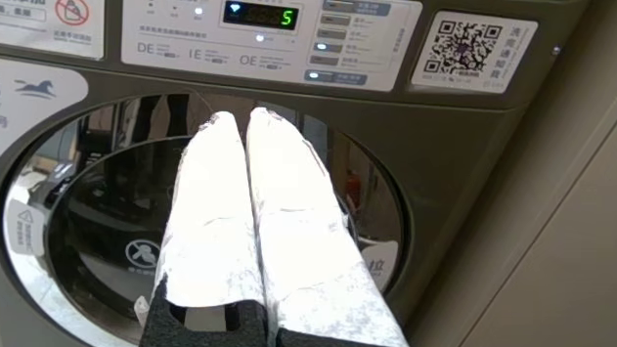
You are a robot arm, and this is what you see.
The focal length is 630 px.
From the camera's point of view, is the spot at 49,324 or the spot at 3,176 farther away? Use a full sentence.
Of the spot at 3,176 and the spot at 49,324, the more remote from the camera is the spot at 49,324.
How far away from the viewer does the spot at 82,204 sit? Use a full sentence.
In this image, the depth of the spot at 82,204 is roughly 76.7 cm.
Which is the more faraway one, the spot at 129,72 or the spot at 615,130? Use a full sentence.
Between the spot at 129,72 and the spot at 615,130, the more distant from the lens is the spot at 615,130.
